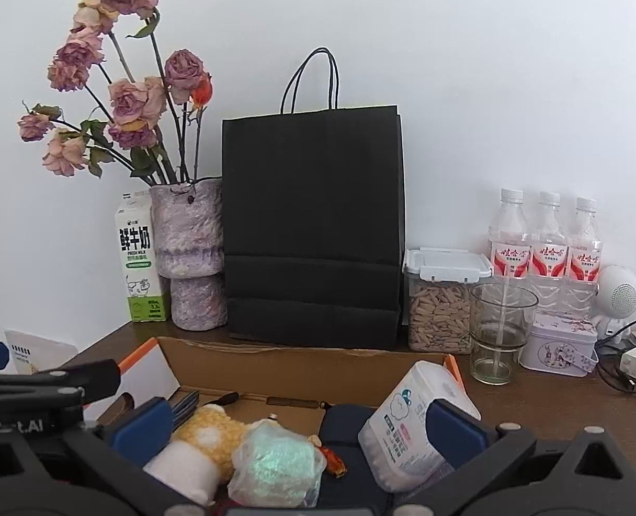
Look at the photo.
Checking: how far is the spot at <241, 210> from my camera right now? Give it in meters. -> I'd estimate 0.542m.
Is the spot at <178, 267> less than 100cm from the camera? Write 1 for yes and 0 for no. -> 1
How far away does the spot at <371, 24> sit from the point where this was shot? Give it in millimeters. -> 529mm or so.
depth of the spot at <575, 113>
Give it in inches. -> It's roughly 18.6in from the lens.
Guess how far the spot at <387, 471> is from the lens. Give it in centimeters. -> Roughly 24.7cm from the viewpoint.
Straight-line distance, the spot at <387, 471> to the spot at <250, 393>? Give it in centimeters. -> Approximately 21.0cm.
